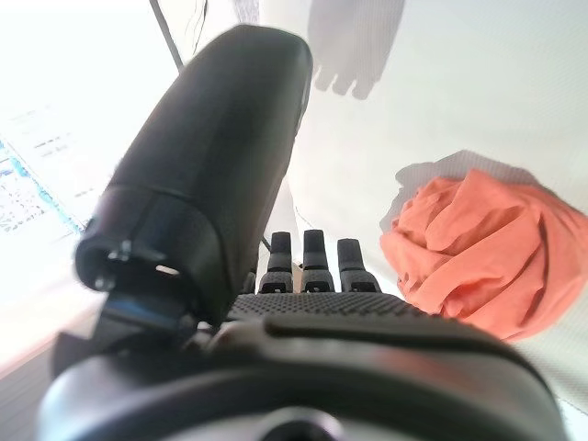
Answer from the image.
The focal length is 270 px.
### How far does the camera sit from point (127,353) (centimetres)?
4.6 cm

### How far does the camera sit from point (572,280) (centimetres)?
22.5 cm

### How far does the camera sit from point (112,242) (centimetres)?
4.0 cm

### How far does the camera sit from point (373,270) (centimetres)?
60.8 cm

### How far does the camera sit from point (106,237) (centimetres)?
4.0 cm

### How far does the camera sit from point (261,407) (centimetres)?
4.1 cm

